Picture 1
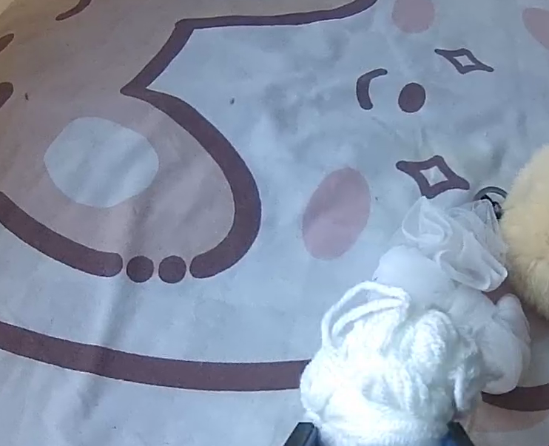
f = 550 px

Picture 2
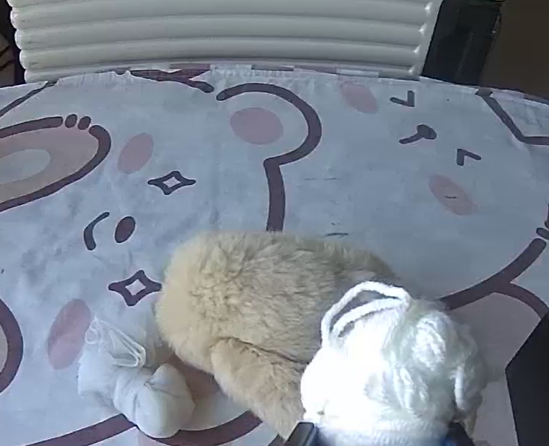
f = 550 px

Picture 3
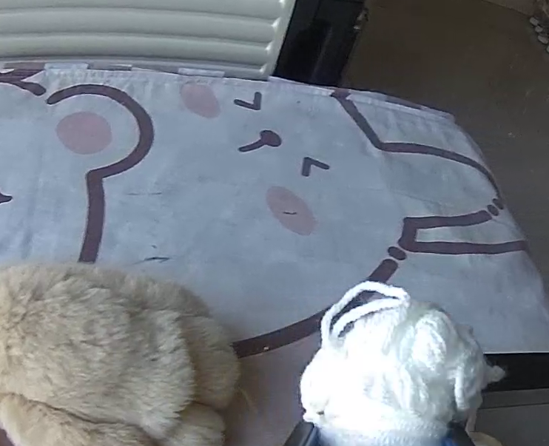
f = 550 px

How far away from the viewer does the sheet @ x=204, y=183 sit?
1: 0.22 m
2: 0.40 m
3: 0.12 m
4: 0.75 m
2
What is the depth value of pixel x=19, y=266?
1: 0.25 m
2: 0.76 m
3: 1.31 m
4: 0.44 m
1
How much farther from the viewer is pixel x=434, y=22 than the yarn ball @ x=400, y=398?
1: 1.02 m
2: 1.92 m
1
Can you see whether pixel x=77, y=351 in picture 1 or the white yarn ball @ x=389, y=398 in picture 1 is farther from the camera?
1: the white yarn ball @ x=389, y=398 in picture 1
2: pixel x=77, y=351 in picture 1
2
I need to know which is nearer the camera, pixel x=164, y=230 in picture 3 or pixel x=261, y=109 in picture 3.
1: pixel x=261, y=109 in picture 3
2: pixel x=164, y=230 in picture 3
2
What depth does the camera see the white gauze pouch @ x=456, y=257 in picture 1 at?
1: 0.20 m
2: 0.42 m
1
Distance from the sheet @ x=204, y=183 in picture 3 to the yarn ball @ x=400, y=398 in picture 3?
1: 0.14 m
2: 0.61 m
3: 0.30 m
3
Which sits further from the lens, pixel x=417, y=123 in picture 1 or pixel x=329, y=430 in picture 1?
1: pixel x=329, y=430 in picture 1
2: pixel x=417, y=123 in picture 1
2
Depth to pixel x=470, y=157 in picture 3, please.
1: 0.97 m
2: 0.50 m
2
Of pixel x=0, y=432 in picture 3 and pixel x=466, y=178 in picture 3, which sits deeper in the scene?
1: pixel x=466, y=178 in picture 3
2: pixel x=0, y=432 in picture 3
1
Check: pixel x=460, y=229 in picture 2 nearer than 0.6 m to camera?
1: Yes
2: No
1
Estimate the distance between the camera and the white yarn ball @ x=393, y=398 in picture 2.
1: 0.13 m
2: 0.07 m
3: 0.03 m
1
